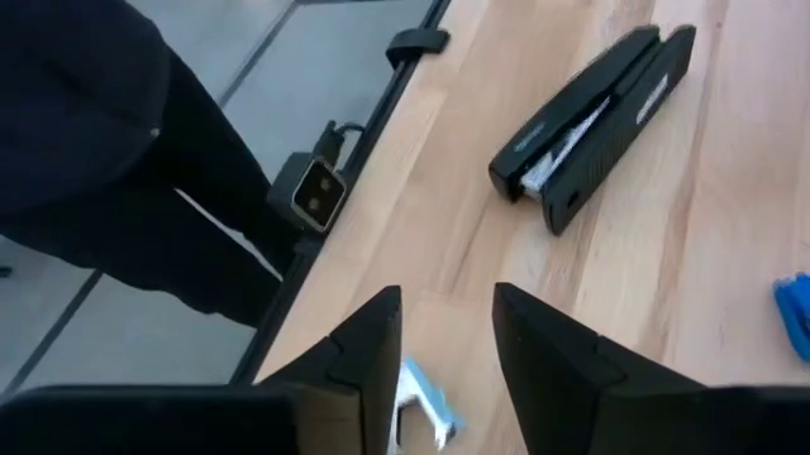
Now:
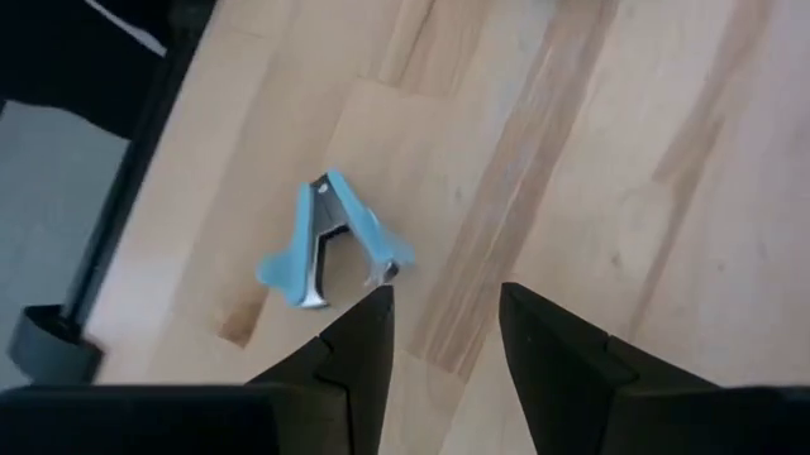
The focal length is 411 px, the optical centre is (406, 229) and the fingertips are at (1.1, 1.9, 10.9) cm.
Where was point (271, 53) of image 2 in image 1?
[363, 272]
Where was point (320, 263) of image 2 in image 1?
[398, 428]
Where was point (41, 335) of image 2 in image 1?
out of view
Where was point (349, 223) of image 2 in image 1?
[420, 395]
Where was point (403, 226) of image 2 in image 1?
[457, 399]
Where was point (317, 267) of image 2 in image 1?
[397, 430]
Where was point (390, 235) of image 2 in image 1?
[448, 406]
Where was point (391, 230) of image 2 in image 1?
[448, 402]
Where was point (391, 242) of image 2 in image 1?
[449, 411]
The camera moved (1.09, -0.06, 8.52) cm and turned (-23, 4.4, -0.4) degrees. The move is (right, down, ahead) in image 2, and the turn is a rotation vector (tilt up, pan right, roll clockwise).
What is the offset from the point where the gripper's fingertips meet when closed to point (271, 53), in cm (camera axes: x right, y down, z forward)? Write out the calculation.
Match in image 1: (363, 272)
Lens distortion: small
Without the rotation = (363, 272) rotated by (23, -4.4, 0.4) degrees = (328, 102)
Disparity in x = 328 − 271 = 57 px
Pixels from centre = 328 − 406 = -78 px
Depth = (focal length × move right − pixels from centre × move ahead) / disparity = (411 × 1.09 − (-78) × 8.52) / 57 = (447.99 − (-664.56)) / 57 = 1112.55 / 57 = 19.5 cm
Right of the camera ≈ -6.5 cm
Down from the camera ≈ -8.5 cm
From the fingertips = (right, down, depth) − fingertips = (-6.5, -8.5, 19.5) − (1.1, 1.9, 10.9) = (-7.6, -10.4, 8.6) cm
Between the fingers? no
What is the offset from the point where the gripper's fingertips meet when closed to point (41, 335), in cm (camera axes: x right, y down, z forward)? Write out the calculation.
Match in image 1: out of view, so can't triangulate
Depth ≈ 20.6 cm
Right of the camera ≈ -18.6 cm
Down from the camera ≈ 5.4 cm
From the fingertips = (right, down, depth) − fingertips = (-18.6, 5.4, 20.6) − (1.1, 1.9, 10.9) = (-19.7, 3.5, 9.7) cm
Between the fingers? no
